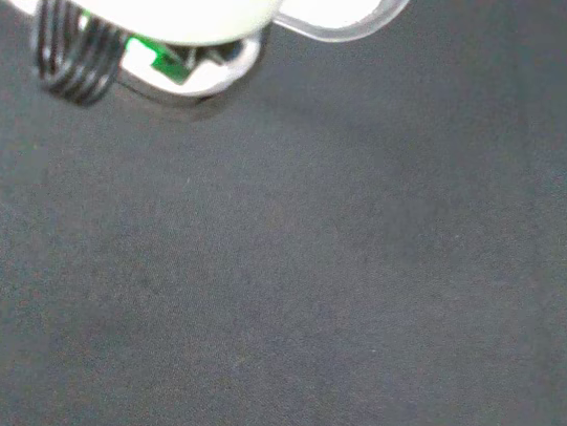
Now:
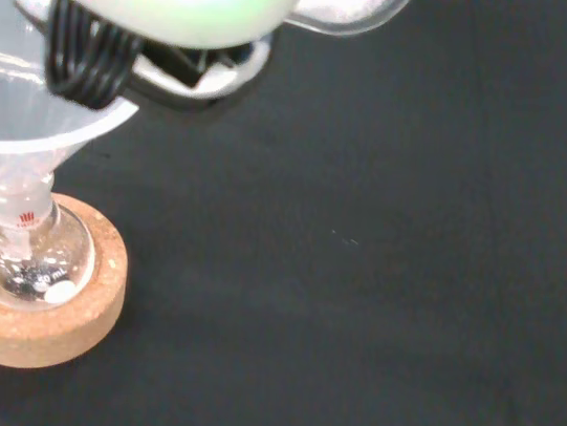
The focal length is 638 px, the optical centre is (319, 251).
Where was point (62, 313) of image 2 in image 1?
out of view
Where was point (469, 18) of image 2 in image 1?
[499, 36]
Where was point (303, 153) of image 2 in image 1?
[201, 317]
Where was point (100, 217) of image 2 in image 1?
out of view
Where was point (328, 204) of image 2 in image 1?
[239, 421]
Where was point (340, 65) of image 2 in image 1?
[285, 140]
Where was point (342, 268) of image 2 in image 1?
out of view
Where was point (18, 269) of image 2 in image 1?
out of view
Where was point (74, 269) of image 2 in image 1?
out of view
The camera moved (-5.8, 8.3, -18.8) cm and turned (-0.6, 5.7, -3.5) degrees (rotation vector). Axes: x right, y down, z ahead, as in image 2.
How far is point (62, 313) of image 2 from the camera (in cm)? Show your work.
Match in image 1: out of view, so can't triangulate
Depth by eye ≈ 28.2 cm
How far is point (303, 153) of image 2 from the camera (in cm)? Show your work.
Match in image 1: (201, 317)
Lens distortion: small
Corrected for the turn = (201, 317) rotated by (0.6, -5.7, 3.5) degrees = (130, 302)
Disparity in x = 130 − 303 = -173 px
Pixels from centre = 130 − 319 = -189 px
Depth = (focal length × move right − pixels from centre × move ahead) / disparity = (638 × (-5.8) − (-189) × (-18.8)) / (-173) = (-3700.4 − 3553.2) / (-173) = -7253.6 / (-173) = 41.9 cm
